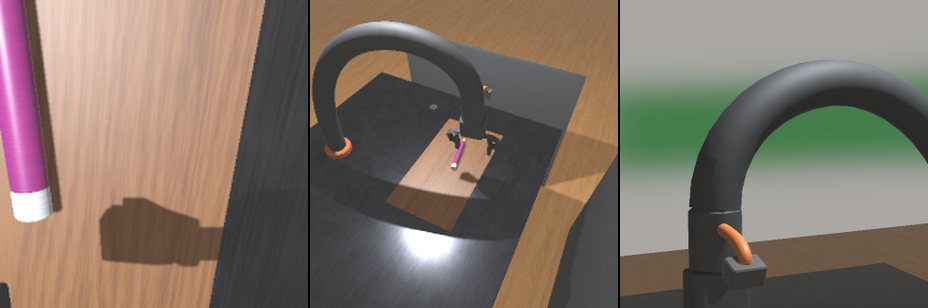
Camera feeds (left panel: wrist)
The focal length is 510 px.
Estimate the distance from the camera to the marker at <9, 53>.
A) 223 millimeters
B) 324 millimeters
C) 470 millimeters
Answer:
A
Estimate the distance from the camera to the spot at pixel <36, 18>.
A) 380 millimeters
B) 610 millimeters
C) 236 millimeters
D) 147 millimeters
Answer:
C
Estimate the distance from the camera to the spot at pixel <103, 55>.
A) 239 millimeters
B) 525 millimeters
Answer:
A
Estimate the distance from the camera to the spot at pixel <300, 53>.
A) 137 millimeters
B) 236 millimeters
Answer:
B
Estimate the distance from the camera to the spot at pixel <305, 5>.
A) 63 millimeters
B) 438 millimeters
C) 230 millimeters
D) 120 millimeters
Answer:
C
